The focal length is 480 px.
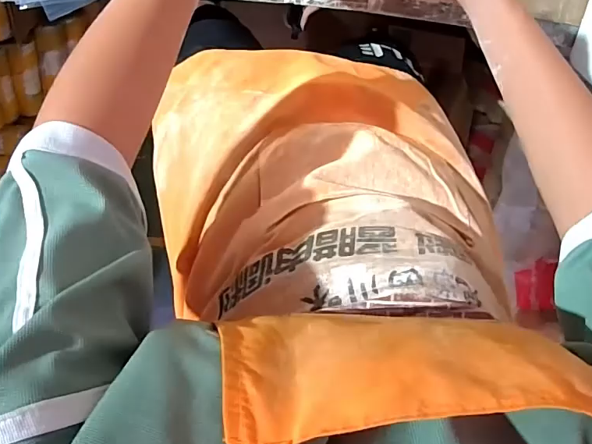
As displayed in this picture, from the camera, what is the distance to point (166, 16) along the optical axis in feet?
1.02

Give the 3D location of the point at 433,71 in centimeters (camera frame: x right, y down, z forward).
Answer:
(31.1, -33.5, 101.5)

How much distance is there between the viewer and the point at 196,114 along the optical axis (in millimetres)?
526

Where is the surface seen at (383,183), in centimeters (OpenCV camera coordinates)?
(8.3, -3.6, 44.8)

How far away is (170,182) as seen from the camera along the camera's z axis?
0.52 meters

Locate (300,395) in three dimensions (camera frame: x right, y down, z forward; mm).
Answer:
(2, 77, 203)

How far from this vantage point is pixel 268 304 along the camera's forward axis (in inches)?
13.95

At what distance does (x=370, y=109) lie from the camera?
0.52 m

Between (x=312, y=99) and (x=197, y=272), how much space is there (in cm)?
22.1

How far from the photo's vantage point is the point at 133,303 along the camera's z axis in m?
0.28

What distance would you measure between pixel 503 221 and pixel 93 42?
0.84 metres

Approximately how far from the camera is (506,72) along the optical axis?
35.3 cm

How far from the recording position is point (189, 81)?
56.2cm

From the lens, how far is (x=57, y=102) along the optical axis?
0.939 ft
